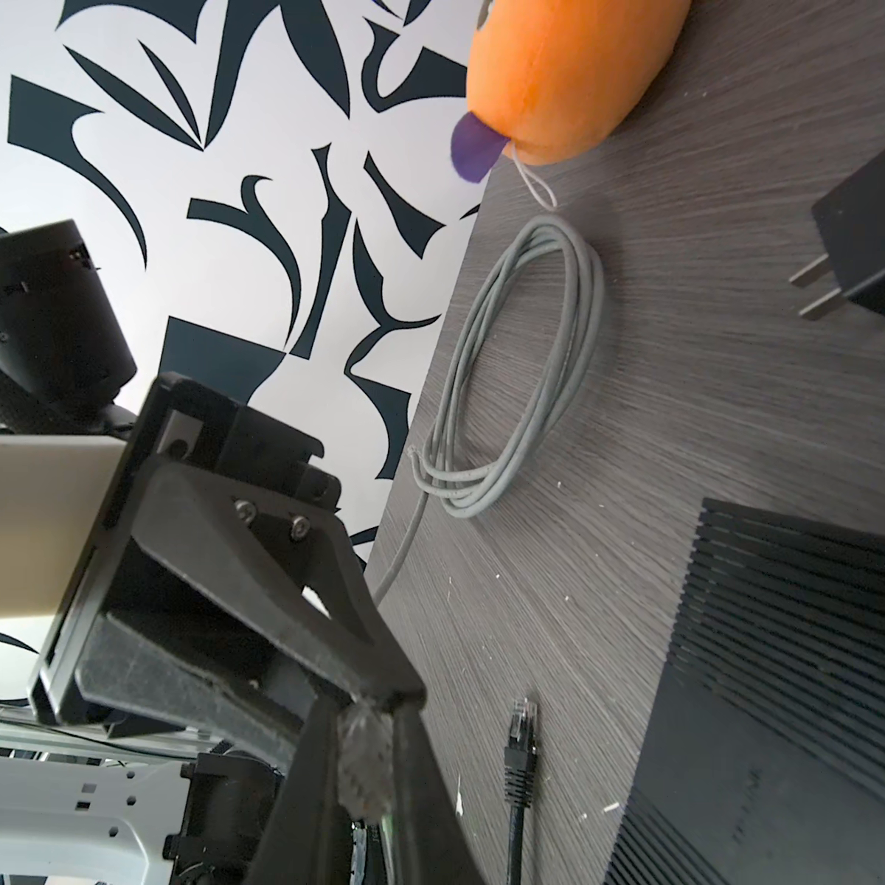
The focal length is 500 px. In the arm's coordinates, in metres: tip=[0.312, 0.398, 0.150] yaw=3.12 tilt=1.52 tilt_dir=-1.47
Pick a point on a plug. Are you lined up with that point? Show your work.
Plug: pixel (521, 766)
Where the gripper would land if lowered vertically: (788, 814)
Error right in the picture ≈ -0.120 m
Error up in the picture ≈ 0.064 m
Picture right, in the arm's axes = (cos(yaw), sin(yaw)) = (cos(3.12), sin(3.12)) = (-1.000, 0.022)
Picture up, in the arm's axes = (-sin(yaw), cos(yaw)) = (-0.022, -1.000)
Move = error right × picture right + error up × picture up = -0.120 × (-1.000, 0.022) + 0.064 × (-0.022, -1.000) = (0.119, -0.067) m
Target = tip + move = (0.312, 0.398) + (0.119, -0.067) = (0.431, 0.331) m
Distance to move = √(0.119² + (-0.067)²) = 0.137 m
Lined up (within 0.02 m)? 0.137 ≥ 0.02, so no
